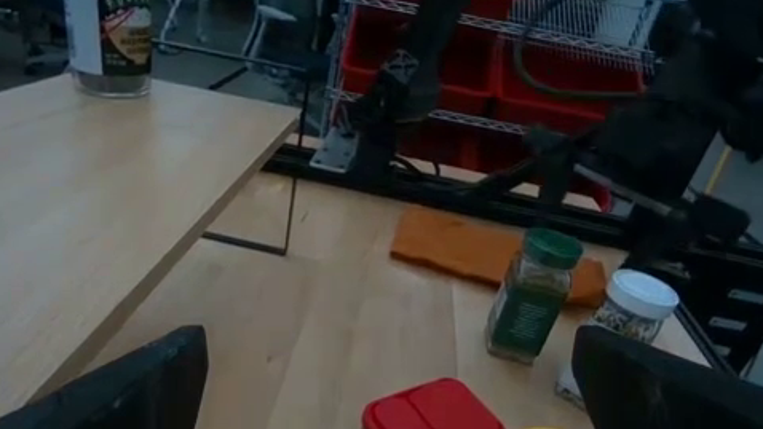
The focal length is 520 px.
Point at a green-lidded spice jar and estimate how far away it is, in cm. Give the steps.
Position in the image: (532, 295)
Endpoints: (505, 358), (560, 234)
Span in the image = sqrt((560 - 505)^2 + (358 - 234)^2) = 136 px
Actual span ≈ 11.3 cm
Distance from the camera = focal length * actual span / span in the image = 520 * 11.3 / 136 = 43.2 cm
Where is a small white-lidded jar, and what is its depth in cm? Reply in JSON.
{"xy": [642, 302], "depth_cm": 34.4}
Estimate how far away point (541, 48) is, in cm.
199.7
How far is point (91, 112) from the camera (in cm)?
36.1
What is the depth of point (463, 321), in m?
0.48
